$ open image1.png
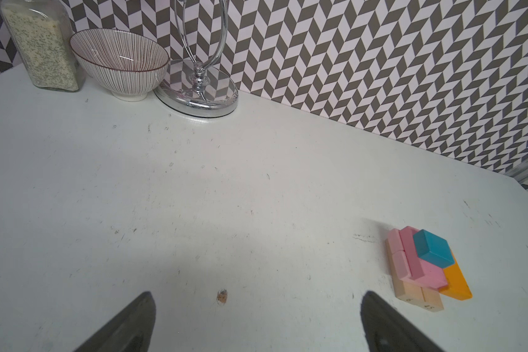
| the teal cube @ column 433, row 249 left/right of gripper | right |
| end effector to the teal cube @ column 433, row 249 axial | 4.3 inches |
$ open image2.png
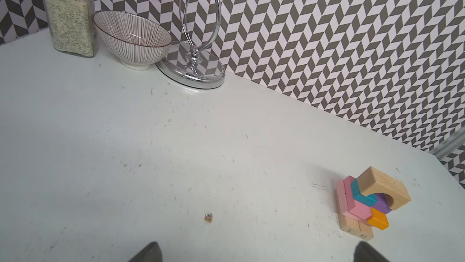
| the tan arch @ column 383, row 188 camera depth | 10.8 inches |
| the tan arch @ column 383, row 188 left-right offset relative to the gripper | 7.2 inches right |
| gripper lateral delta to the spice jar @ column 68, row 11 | 10.3 inches left |
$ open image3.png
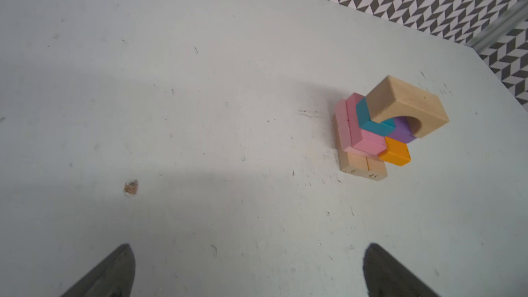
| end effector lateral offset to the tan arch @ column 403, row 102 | 5.6 inches right |
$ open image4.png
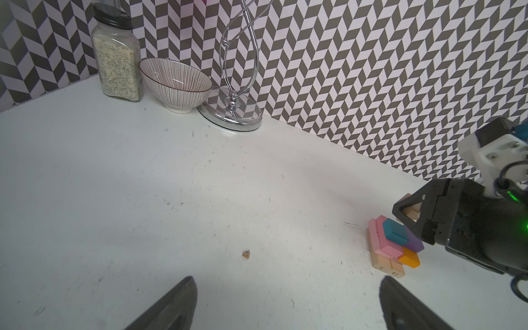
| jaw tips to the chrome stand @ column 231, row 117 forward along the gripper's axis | 13.3 inches |
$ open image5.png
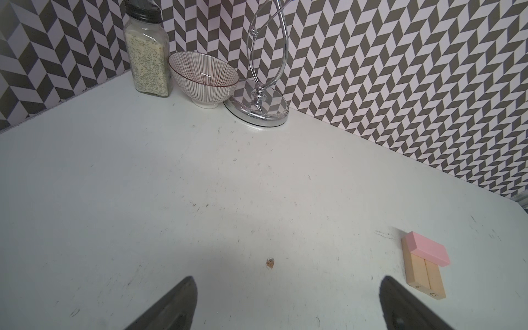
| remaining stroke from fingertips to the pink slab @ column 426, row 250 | 5.6 inches |
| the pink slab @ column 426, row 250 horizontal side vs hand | right |
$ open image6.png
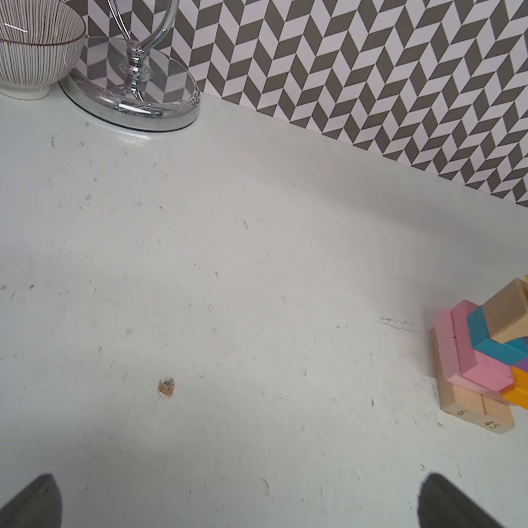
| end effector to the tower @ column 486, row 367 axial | 5.3 inches |
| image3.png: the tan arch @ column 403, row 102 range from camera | 8.1 inches |
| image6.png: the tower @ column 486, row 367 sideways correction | 7.0 inches right |
